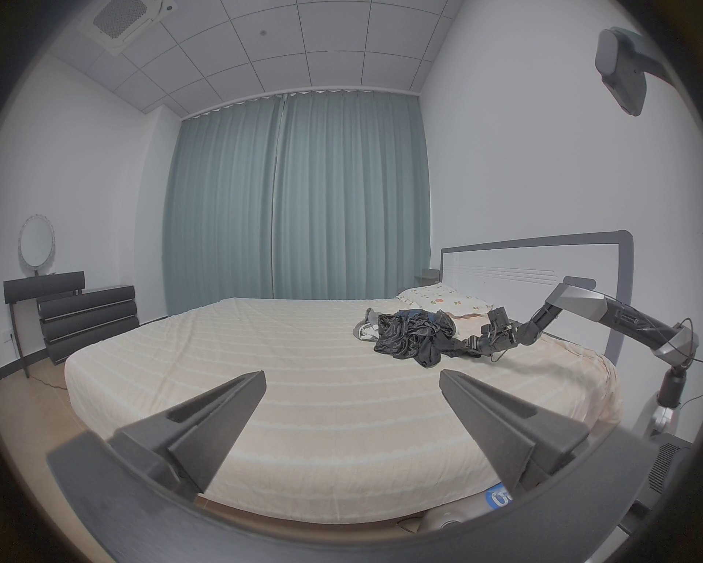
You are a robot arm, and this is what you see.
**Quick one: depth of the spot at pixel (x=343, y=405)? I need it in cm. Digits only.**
39.6

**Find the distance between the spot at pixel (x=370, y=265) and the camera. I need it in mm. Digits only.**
1968

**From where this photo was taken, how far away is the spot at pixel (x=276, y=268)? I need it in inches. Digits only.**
76.0

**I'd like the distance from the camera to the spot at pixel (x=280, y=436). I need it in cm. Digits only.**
29.1

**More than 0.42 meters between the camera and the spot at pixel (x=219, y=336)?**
yes

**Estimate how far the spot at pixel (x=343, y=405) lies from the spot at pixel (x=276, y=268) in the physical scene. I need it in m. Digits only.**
1.766

